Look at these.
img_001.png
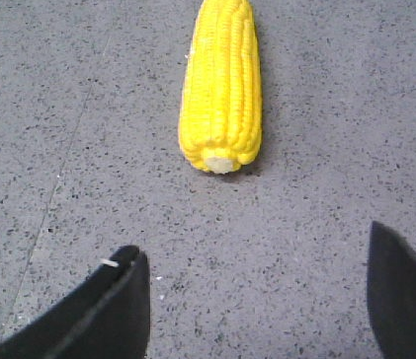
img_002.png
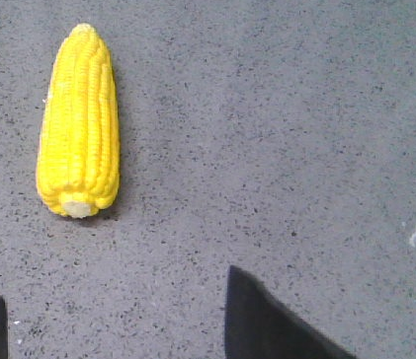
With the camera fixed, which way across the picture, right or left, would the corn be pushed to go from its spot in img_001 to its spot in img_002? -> left
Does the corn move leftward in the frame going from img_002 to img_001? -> no
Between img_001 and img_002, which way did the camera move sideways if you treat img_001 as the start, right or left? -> right
